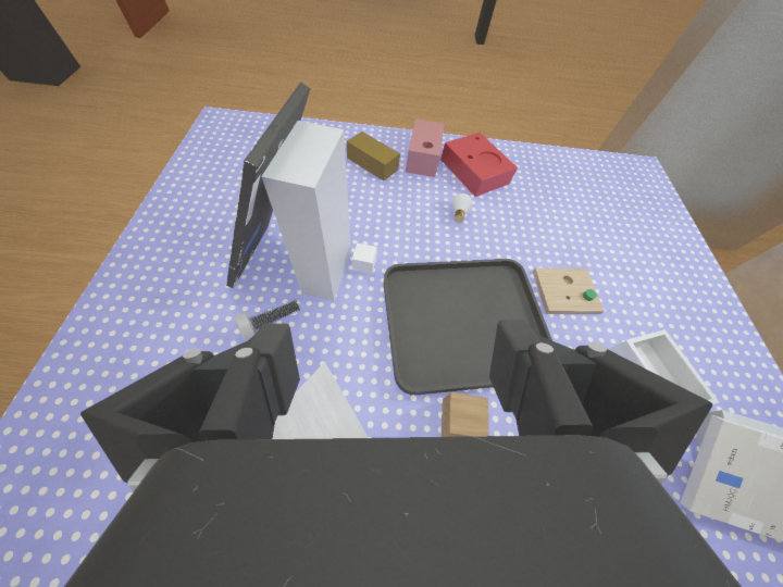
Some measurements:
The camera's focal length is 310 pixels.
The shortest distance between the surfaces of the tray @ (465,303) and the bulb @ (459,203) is 64 millimeters.
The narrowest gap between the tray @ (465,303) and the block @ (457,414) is 7 millimeters.
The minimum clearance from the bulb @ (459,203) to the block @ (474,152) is 28 millimeters.
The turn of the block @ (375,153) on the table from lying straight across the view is 39 degrees.
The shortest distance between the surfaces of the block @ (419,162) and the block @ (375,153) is 11 millimeters.
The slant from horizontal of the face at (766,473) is 33 degrees.
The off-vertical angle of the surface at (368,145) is 90 degrees.
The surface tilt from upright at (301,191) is 0 degrees.
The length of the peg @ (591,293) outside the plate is 7 millimeters.
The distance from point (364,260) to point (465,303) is 130 millimeters.
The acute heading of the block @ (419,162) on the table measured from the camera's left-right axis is 81 degrees.
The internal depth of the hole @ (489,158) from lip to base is 3 millimeters.
